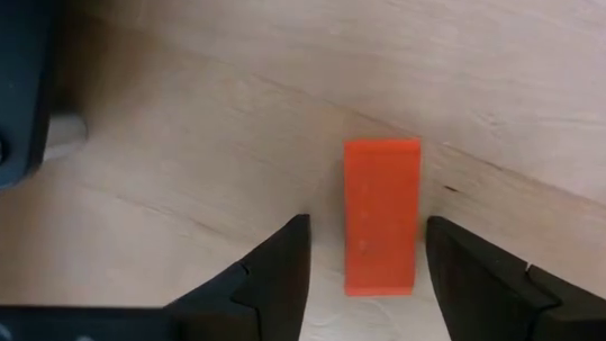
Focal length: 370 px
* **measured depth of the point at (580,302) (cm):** 5.6
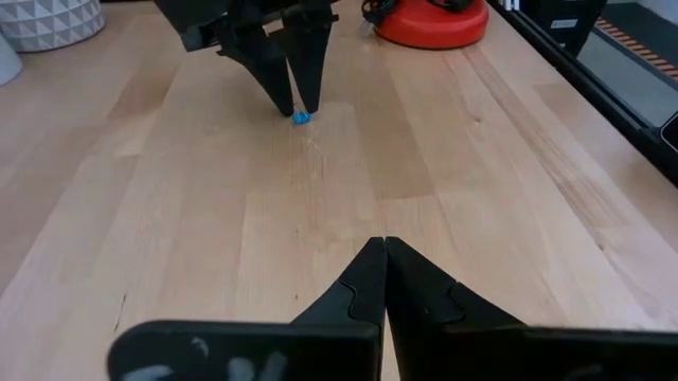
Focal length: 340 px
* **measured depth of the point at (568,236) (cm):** 23.5
